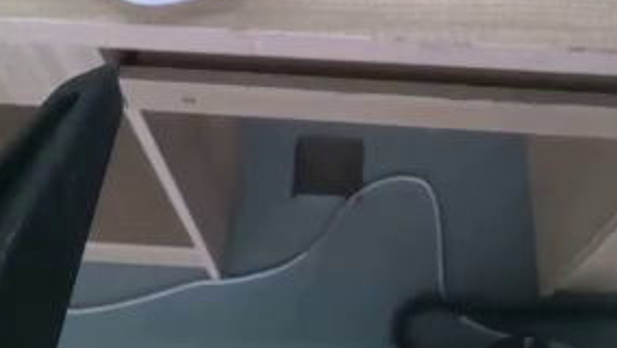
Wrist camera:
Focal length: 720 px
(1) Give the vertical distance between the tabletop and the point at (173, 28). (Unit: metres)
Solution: 0.000 m.
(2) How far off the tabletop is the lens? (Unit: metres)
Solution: 0.392 m.
